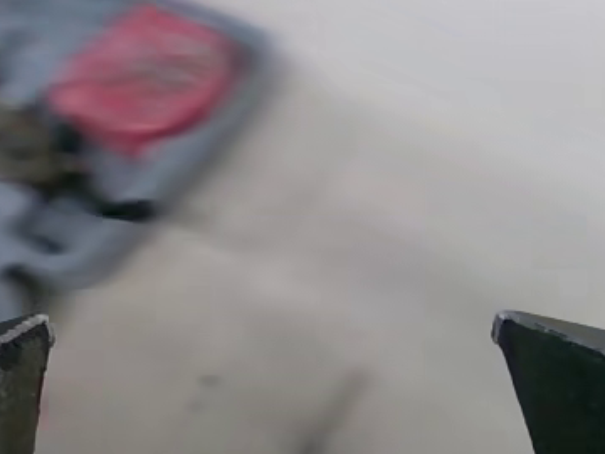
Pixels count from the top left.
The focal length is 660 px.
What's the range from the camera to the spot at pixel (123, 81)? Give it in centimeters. 23.1
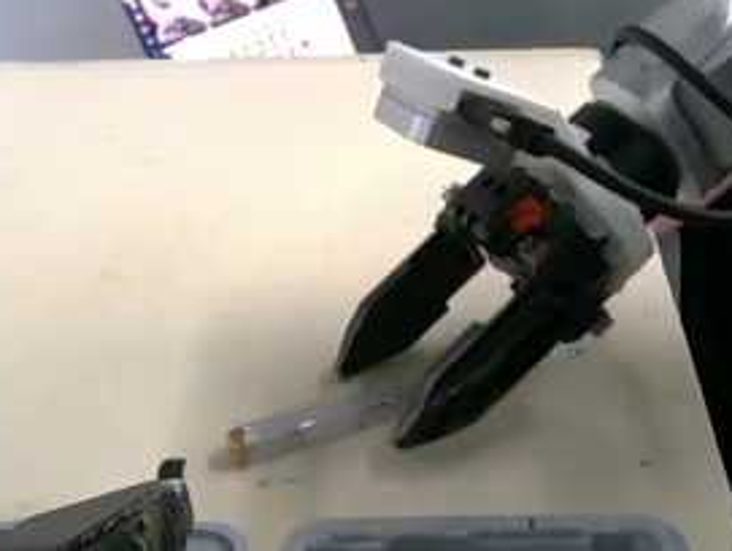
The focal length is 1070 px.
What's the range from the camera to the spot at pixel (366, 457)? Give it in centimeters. 36.4
